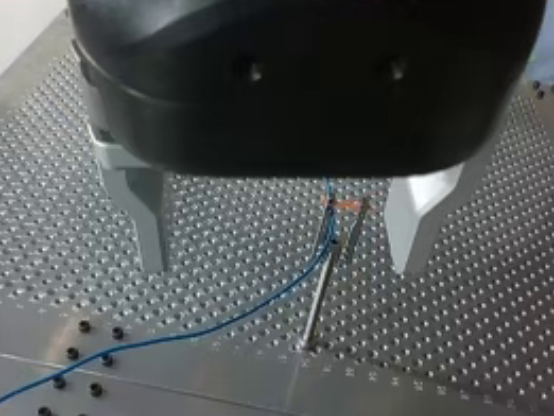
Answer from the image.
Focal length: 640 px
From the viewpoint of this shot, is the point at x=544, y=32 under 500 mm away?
No
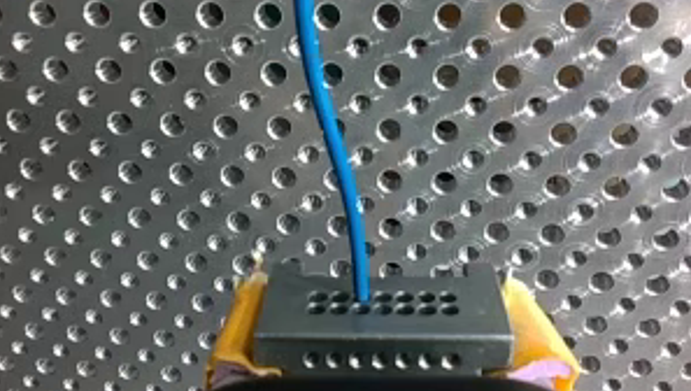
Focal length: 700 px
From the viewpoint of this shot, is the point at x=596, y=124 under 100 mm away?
No
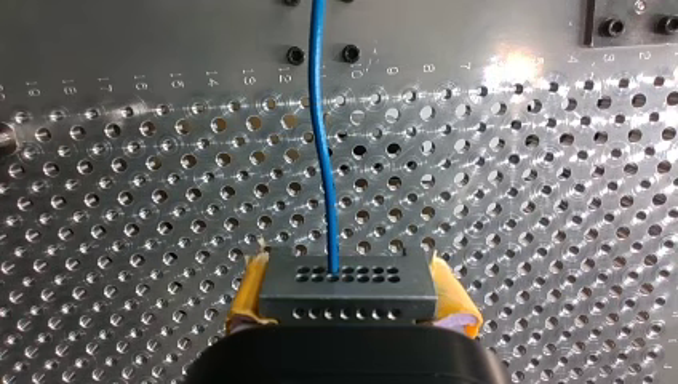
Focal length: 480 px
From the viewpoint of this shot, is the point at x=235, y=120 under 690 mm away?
Yes
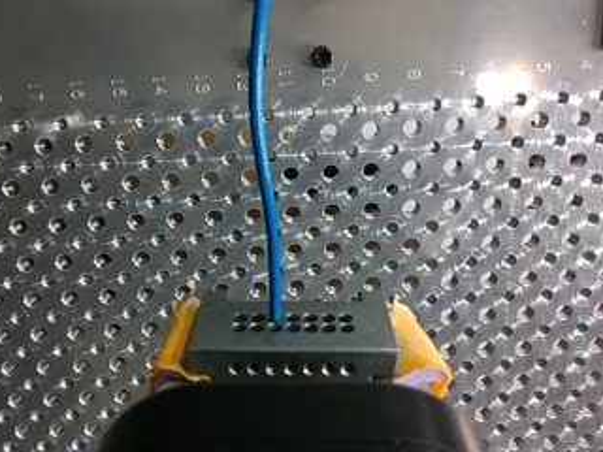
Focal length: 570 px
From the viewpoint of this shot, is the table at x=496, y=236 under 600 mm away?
Yes
